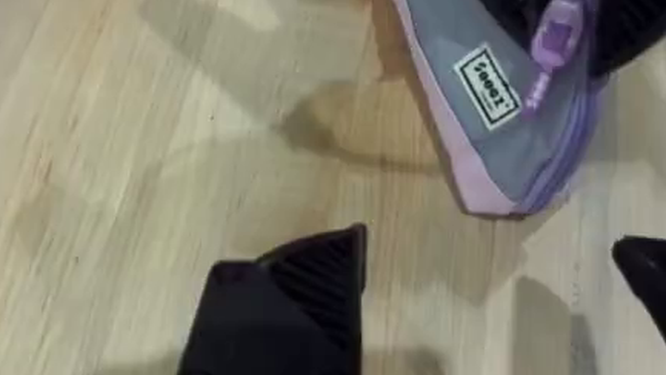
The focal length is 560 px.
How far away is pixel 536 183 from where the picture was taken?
0.269m

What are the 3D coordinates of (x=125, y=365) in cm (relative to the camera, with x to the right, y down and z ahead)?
(-9.8, 8.4, 27.1)

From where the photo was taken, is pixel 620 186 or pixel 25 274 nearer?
pixel 25 274

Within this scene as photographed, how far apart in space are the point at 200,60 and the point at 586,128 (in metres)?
0.212

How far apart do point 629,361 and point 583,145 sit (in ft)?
0.397

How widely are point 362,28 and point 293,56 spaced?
0.047 meters

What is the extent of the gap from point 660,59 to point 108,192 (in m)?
0.343

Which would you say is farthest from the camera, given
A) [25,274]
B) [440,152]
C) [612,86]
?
[612,86]

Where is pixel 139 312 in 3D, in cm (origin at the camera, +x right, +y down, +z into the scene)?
(-9.4, 6.1, 28.0)

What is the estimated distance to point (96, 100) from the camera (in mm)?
316

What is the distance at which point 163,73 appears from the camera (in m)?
0.324

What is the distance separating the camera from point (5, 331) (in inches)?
10.77

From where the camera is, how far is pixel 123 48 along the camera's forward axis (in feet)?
1.075

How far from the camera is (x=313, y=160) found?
31.2 centimetres

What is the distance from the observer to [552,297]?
29.4 centimetres

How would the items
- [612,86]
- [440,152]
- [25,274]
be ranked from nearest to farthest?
1. [25,274]
2. [440,152]
3. [612,86]

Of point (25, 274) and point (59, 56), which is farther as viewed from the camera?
point (59, 56)

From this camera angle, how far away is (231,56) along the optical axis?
0.331 meters

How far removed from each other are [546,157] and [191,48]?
0.206 meters

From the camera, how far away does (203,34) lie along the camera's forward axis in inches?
13.15

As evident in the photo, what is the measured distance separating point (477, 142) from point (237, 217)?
0.130 meters

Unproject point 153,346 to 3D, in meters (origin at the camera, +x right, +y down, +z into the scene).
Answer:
(-0.086, 0.077, 0.275)

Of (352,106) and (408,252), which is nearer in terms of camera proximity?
(408,252)
